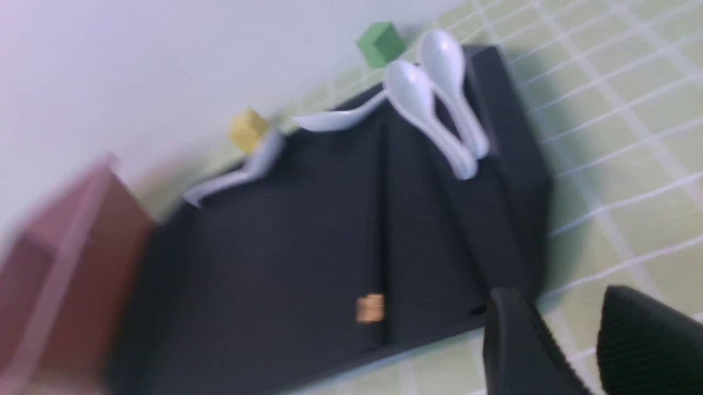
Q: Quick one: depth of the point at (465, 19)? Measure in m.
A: Approximately 0.548 m.
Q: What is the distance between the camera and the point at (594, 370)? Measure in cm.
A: Approximately 25.1 cm.
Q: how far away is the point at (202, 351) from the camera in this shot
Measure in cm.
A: Approximately 43.3 cm.
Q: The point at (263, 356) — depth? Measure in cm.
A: Approximately 38.7 cm.
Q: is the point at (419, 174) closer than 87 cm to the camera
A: Yes.
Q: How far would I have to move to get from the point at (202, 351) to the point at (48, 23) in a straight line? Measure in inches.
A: Approximately 18.7 in.
